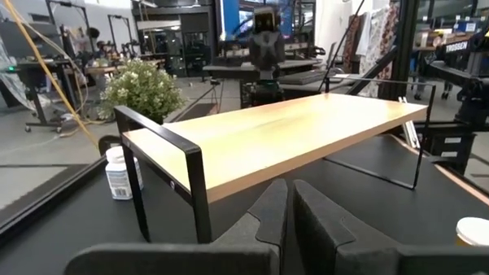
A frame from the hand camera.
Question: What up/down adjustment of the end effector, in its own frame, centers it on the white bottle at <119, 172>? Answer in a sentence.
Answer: The gripper should go 5.1 inches down.

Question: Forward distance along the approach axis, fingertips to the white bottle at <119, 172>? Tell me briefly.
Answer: 11.7 inches or so.

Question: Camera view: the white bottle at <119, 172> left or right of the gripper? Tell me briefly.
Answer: Left, judging by the image.

